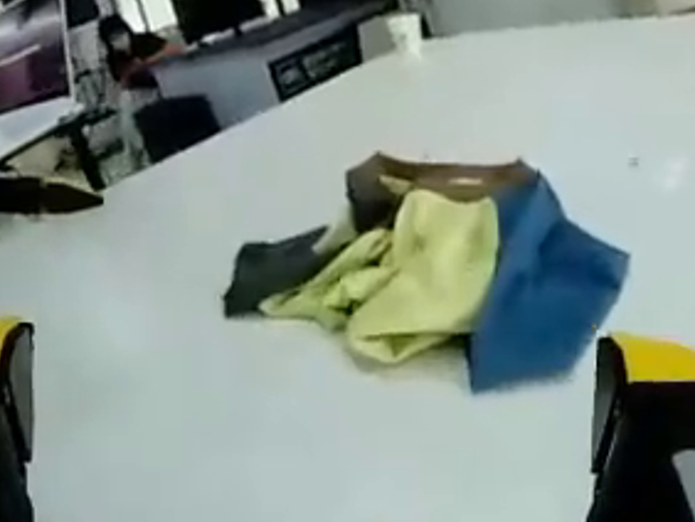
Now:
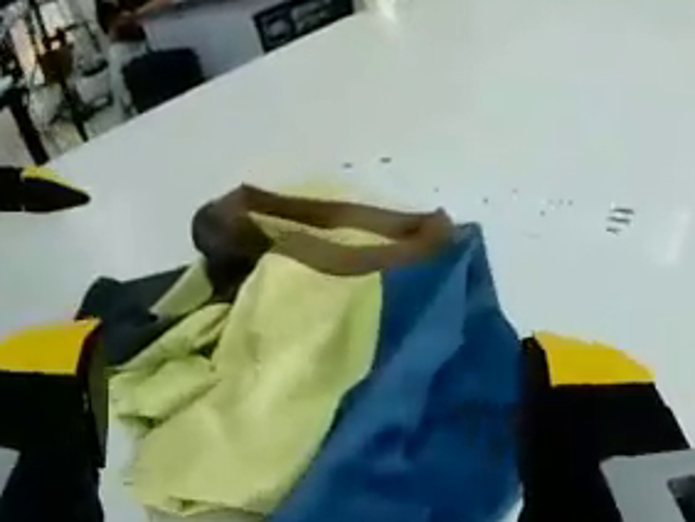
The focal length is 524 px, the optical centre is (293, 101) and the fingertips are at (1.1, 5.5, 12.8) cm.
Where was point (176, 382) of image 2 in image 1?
[360, 281]
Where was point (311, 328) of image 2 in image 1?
[461, 224]
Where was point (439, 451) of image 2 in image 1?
[554, 285]
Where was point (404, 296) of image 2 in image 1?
[508, 208]
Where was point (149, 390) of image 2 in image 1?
[340, 290]
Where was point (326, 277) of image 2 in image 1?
[455, 202]
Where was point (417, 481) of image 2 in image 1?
[547, 300]
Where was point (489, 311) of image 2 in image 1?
[559, 218]
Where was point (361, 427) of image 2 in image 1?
[505, 275]
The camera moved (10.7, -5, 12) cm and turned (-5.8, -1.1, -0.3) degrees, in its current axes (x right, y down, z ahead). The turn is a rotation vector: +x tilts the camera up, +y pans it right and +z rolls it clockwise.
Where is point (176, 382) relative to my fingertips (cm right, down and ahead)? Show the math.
Match in image 1: (360, 281)
Lens distortion: too large to triangulate
Depth ≈ 21.3 cm
Right of the camera ≈ -5.4 cm
Down from the camera ≈ 13.0 cm
Offset = (right, down, depth) − fingertips = (-5.4, 13.0, 21.3) − (1.1, 5.5, 12.8) = (-6.5, 7.5, 8.5) cm
Would the fingertips close on that exact spot? no
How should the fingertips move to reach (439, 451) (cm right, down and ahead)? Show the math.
Match in image 1: (554, 285)
Lens distortion: too large to triangulate
Depth ≈ 16.3 cm
Right of the camera ≈ 5.6 cm
Down from the camera ≈ 13.5 cm
Offset = (right, down, depth) − fingertips = (5.6, 13.5, 16.3) − (1.1, 5.5, 12.8) = (4.5, 8.0, 3.5) cm
Would the fingertips close on that exact spot? no
